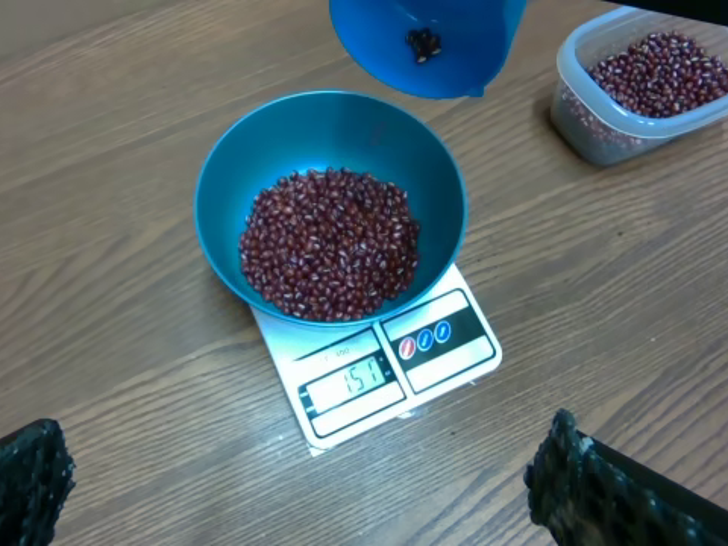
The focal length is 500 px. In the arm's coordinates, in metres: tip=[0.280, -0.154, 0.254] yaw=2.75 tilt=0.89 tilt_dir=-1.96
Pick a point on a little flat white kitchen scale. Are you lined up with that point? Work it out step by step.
Little flat white kitchen scale: pixel (448, 348)
Going straight down, the gripper lands at: (308, 487)
Offset right in the image ≈ 0.098 m
Offset up in the image ≈ 0.092 m
Image right, in the arm's axes = (cos(yaw), sin(yaw)) = (cos(2.75), sin(2.75)) = (-0.924, 0.382)
Image up, in the arm's axes = (-sin(yaw), cos(yaw)) = (-0.382, -0.924)
Move = offset right · image right + offset up · image up = 0.098 · (-0.924, 0.382) + 0.092 · (-0.382, -0.924) = (-0.126, -0.048) m
Goal = tip + move = (0.280, -0.154) + (-0.126, -0.048) = (0.154, -0.202) m
Distance to move = √((-0.126)² + (-0.048)²) = 0.135 m
Lined up (within 0.02 m)? 0.135 ≥ 0.02, so no
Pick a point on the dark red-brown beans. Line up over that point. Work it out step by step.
Dark red-brown beans: pixel (331, 241)
Going straight down, the gripper lands at: (308, 487)
Offset right in the image ≈ 0.014 m
Offset up in the image ≈ 0.154 m
Image right, in the arm's axes = (cos(yaw), sin(yaw)) = (cos(2.75), sin(2.75)) = (-0.924, 0.382)
Image up, in the arm's axes = (-sin(yaw), cos(yaw)) = (-0.382, -0.924)
Move = offset right · image right + offset up · image up = 0.014 · (-0.924, 0.382) + 0.154 · (-0.382, -0.924) = (-0.072, -0.137) m
Goal = tip + move = (0.280, -0.154) + (-0.072, -0.137) = (0.208, -0.291) m
Distance to move = √((-0.072)² + (-0.137)²) = 0.155 m
Lined up already (within 0.02 m)? 0.155 ≥ 0.02, so no
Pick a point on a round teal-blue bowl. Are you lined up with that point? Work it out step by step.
Round teal-blue bowl: pixel (220, 197)
Going straight down, the gripper lands at: (308, 487)
Offset right in the image ≈ -0.060 m
Offset up in the image ≈ 0.177 m
Image right, in the arm's axes = (cos(yaw), sin(yaw)) = (cos(2.75), sin(2.75)) = (-0.924, 0.382)
Image up, in the arm's axes = (-sin(yaw), cos(yaw)) = (-0.382, -0.924)
Move = offset right · image right + offset up · image up = -0.060 · (-0.924, 0.382) + 0.177 · (-0.382, -0.924) = (-0.012, -0.186) m
Goal = tip + move = (0.280, -0.154) + (-0.012, -0.186) = (0.268, -0.340) m
Distance to move = √((-0.012)² + (-0.186)²) = 0.186 m
Lined up (within 0.02 m)? 0.186 ≥ 0.02, so no
